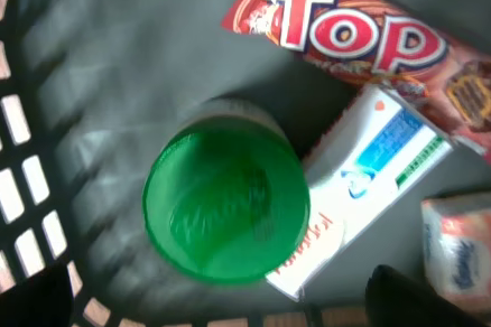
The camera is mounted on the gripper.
Would the gripper have to move left or right to meet the white box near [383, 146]?
A: left
B: right
=> B
Give the along-axis distance from the fingertip plane to the white box.
A: 0.21 meters
B: 0.10 meters
=> B
How far ahead of your fingertips is the green-lidded jar, counting only the way the gripper faces?
A: 0.04 meters
B: 0.37 meters
C: 0.18 meters
D: 0.09 meters
=> A
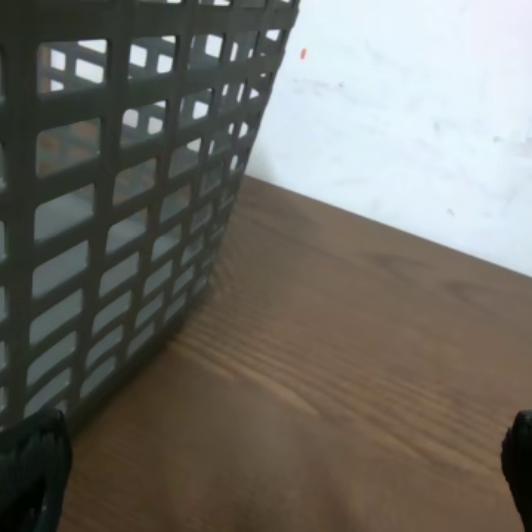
Would the gripper have to move left or right to meet the basket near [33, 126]?
A: right
B: left
=> B
Give the along-axis distance from the fingertip plane to the basket.
A: 0.14 meters
B: 0.09 meters
C: 0.05 meters
D: 0.23 meters
=> C
